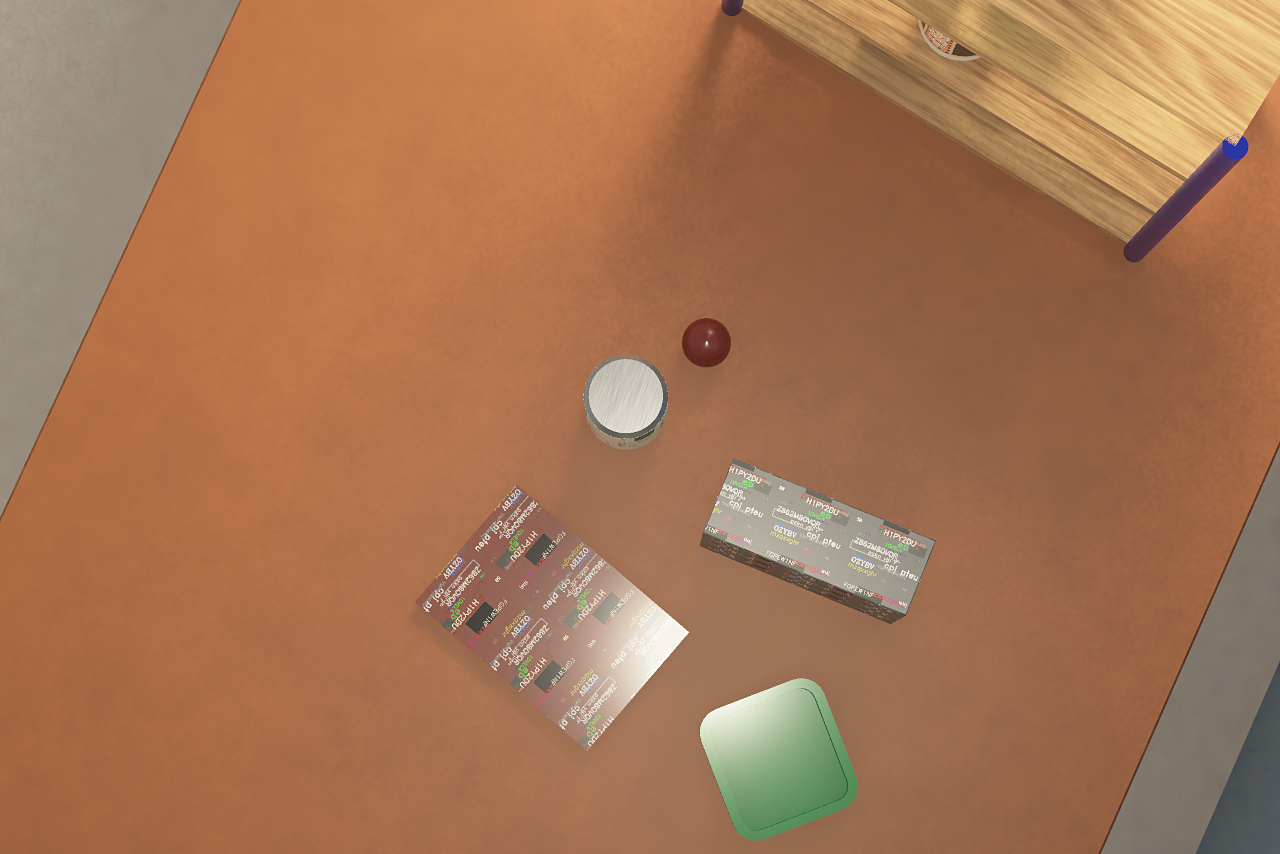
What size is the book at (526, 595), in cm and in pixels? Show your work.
Actual span ~ 18.2 cm
Edges: (465, 543), (637, 691)
Apparent span = sqrt((637 - 465)**2 + (691 - 543)**2) = 227 px
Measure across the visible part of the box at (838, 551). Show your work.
Actual span ~ 16.4 cm
Edges: (716, 502), (917, 584)
Apparent span = sqrt((917 - 716)**2 + (584 - 502)**2) = 217 px
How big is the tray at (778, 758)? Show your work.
Actual span ~ 11.0 cm
Edges: (754, 695), (803, 824)
Apparent span = sqrt((803 - 754)**2 + (824 - 695)**2) = 138 px
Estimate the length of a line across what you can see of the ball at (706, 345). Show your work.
Actual span ~ 3.9 cm
Edges: (706, 318), (706, 367)
Apparent span = 367 - 318 = 49 px
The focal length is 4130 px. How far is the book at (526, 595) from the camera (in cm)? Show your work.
Distance = focal length * actual span / apparent span = 4130 * 18.2 / 227 = 331.1 cm
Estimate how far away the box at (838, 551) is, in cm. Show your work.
Distance = focal length * actual span / apparent span = 4130 * 16.4 / 217 = 312.1 cm
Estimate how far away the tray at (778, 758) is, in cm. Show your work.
Distance = focal length * actual span / apparent span = 4130 * 11.0 / 138 = 329.2 cm
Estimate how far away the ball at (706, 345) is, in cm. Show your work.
Distance = focal length * actual span / apparent span = 4130 * 3.9 / 49 = 328.7 cm
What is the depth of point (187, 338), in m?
3.35
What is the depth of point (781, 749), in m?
3.31
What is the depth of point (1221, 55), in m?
2.78
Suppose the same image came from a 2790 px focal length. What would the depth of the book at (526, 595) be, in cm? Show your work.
Distance = focal length * actual span / apparent span = 2790 * 18.2 / 227 = 223.7 cm
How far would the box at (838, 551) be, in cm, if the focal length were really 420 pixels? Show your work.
Distance = focal length * actual span / apparent span = 420 * 16.4 / 217 = 31.7 cm
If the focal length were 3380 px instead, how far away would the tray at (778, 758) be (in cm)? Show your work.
Distance = focal length * actual span / apparent span = 3380 * 11.0 / 138 = 269.4 cm
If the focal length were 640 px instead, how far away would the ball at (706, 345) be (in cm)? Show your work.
Distance = focal length * actual span / apparent span = 640 * 3.9 / 49 = 50.9 cm
